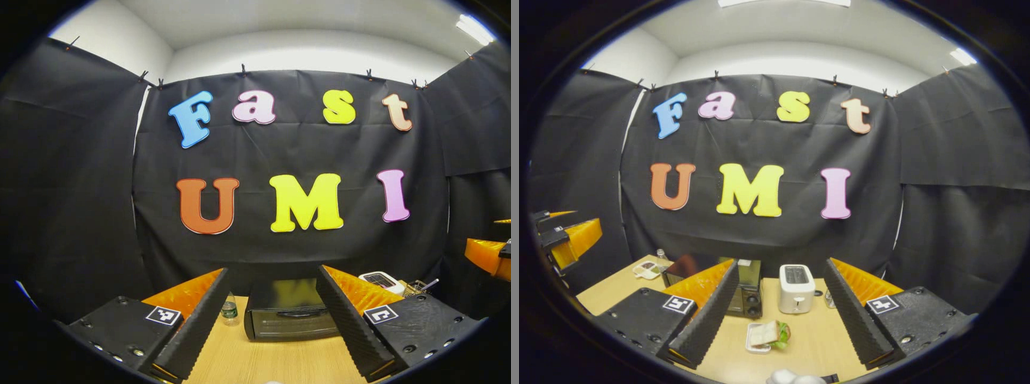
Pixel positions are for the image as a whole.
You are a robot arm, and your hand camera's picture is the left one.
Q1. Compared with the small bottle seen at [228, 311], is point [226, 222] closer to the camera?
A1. no

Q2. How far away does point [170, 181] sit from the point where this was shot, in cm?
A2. about 87.4cm

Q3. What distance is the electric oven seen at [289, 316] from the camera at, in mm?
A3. about 365mm

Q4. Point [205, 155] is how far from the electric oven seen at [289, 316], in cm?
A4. about 81.9cm

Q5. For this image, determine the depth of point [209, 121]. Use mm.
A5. about 910mm

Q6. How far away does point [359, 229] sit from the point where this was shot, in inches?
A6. about 30.2in

